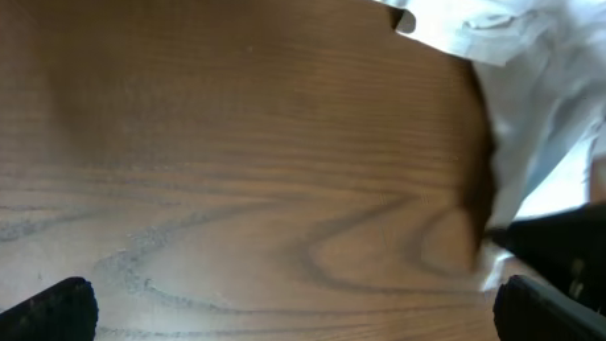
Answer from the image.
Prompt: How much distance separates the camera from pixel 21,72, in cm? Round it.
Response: Approximately 22 centimeters.

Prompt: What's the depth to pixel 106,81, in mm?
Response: Approximately 235 millimeters.

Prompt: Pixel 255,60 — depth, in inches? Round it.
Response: Approximately 11 inches.

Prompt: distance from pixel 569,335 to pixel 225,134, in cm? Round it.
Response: Approximately 22 centimeters.

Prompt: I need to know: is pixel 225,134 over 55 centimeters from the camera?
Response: No.

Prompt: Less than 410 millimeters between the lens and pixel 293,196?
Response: Yes.

